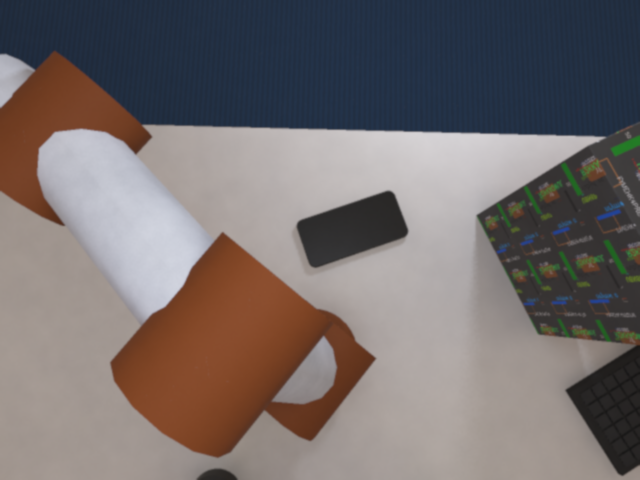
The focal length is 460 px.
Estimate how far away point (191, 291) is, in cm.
26.6
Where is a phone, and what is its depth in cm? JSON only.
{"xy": [352, 229], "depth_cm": 68.8}
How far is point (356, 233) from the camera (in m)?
0.687
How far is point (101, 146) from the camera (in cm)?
33.5
